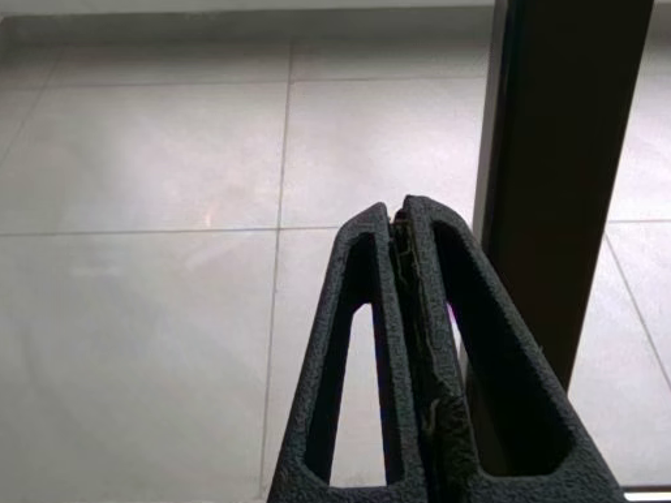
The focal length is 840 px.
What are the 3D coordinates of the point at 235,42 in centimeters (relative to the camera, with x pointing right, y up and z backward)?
(-26.0, 53.5, -214.8)

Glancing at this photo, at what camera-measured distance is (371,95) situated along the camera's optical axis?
6.366 feet

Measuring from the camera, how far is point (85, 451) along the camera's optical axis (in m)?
1.209

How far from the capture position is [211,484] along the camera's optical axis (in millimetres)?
1169

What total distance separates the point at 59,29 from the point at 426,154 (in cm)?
108.1

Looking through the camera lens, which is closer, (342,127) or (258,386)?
(258,386)

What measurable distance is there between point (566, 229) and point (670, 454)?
70.4 centimetres

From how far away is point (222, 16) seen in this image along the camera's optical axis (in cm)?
222.0

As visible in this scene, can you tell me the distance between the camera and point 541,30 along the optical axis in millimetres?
562

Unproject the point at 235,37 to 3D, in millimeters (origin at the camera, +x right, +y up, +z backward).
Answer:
(-261, 551, -2158)

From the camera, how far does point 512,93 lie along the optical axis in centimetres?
59.1

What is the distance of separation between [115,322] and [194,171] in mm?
443

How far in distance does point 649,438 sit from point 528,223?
720 millimetres

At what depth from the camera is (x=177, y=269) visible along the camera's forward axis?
4.942 feet

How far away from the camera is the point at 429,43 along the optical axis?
2114mm

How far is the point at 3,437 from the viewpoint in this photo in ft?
4.040

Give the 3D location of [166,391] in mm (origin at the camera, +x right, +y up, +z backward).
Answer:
(-263, -217, -1291)

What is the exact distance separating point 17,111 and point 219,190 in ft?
1.949

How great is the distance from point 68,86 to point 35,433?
103.5 centimetres
